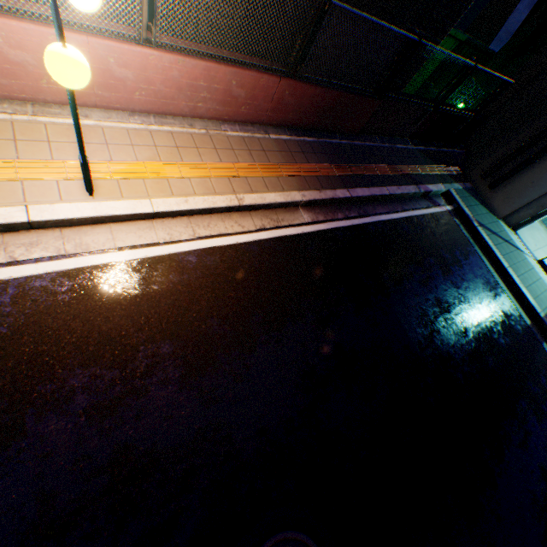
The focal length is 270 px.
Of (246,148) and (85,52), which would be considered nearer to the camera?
(85,52)

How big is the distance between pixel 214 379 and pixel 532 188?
33.7 ft

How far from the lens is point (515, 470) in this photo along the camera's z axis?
15.6ft

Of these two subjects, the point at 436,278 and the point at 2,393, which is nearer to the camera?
the point at 2,393

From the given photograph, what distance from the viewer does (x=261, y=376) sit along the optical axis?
3689 mm

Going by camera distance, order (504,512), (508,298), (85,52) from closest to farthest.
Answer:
(85,52) → (504,512) → (508,298)

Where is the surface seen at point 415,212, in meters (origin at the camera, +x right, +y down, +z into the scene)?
(3.82, -1.64, 7.34)

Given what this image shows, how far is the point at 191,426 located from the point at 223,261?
7.34 feet

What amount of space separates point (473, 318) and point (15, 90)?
909cm

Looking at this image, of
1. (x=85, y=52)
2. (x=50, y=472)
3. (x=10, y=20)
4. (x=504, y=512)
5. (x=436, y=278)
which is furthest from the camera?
(x=436, y=278)

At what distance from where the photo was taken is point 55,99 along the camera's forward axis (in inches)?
154

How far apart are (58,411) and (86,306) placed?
1106 mm

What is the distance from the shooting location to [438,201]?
816 centimetres

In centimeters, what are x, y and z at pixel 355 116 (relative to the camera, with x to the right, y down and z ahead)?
(203, -386, 672)

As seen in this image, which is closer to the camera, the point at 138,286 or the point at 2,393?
the point at 2,393

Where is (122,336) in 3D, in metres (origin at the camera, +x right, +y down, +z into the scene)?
(-1.78, 0.74, 3.23)

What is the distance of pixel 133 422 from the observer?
9.57ft

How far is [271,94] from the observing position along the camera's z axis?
5227 millimetres

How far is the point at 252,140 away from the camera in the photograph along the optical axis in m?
5.52

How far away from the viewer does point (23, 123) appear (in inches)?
145

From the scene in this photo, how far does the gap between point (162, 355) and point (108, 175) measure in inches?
103

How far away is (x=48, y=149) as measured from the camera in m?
3.67

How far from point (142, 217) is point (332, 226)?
359 centimetres
